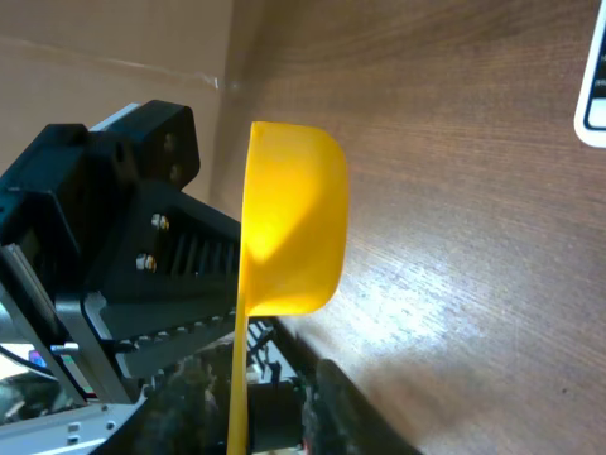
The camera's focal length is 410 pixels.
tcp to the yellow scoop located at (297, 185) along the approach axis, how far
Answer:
0.039 meters
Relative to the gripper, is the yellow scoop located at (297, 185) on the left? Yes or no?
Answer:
No
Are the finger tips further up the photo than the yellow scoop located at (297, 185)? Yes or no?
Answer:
No
